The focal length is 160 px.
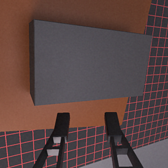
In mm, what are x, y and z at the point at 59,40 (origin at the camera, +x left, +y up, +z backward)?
(27, 49, -174)

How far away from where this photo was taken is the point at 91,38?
18.9cm

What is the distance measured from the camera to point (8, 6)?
0.190 metres

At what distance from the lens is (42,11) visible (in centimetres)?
20.6

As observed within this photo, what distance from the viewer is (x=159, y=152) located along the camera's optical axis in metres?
1.762

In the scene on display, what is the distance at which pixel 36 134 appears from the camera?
0.808 ft

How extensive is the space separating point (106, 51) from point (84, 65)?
0.115ft

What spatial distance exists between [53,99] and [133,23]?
193 millimetres

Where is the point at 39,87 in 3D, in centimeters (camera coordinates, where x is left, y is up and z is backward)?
(5.1, -0.4, -17.8)

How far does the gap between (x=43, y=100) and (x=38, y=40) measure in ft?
0.225

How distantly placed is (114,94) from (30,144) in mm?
153

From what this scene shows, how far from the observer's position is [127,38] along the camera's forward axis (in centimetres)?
21.0

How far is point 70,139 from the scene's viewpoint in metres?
0.275

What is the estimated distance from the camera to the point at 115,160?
8.3cm

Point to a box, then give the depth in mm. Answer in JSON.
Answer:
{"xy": [85, 63], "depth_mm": 194}
